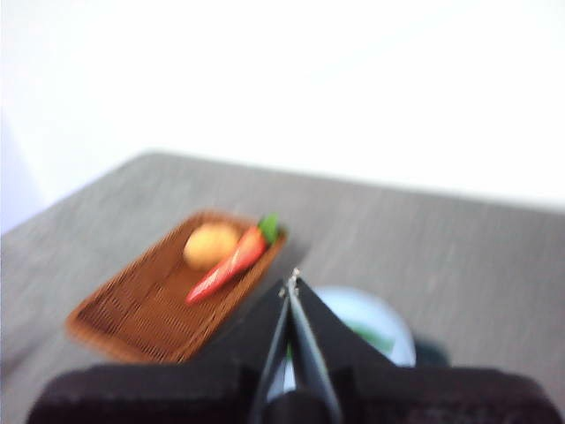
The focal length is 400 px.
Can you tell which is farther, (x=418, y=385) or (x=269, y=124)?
(x=269, y=124)

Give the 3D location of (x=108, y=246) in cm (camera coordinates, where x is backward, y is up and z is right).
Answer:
(-76.8, -6.8, -34.9)

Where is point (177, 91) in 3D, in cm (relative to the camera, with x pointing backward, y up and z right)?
(-99.0, 29.6, -27.9)

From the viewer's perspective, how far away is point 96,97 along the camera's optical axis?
1.098 metres

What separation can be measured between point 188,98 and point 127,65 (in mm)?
179

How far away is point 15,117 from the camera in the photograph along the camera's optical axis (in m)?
1.280

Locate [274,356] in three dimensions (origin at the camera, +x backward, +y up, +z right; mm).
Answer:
(-93, -34, -3)

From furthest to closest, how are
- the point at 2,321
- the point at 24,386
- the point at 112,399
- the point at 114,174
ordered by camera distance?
the point at 114,174 → the point at 2,321 → the point at 24,386 → the point at 112,399

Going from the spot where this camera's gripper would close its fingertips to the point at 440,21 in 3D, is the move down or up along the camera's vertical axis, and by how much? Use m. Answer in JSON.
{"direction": "up", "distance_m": 0.344}

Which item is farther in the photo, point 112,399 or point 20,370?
point 20,370

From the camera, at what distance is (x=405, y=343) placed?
48.3cm

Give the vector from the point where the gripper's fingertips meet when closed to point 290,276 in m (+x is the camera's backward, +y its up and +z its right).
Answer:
(-0.520, -0.077, 0.000)

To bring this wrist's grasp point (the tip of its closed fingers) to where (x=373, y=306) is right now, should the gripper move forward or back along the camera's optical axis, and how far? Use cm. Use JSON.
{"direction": "forward", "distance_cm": 41.3}

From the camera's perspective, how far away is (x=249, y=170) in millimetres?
987

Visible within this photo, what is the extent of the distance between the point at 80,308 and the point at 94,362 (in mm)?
75

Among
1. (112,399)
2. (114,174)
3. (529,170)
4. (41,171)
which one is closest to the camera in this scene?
(112,399)

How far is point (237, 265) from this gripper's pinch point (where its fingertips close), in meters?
0.488

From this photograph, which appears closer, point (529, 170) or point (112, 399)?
point (112, 399)

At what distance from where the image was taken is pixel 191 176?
0.990 metres

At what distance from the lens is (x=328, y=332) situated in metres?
0.091

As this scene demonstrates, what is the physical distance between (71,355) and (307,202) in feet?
1.607

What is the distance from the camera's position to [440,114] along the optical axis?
74.2cm

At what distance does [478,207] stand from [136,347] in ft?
2.085

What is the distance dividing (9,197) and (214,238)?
90.6cm

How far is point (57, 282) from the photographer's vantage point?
0.691 meters

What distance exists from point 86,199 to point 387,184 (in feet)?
2.271

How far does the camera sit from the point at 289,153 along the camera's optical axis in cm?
94.4
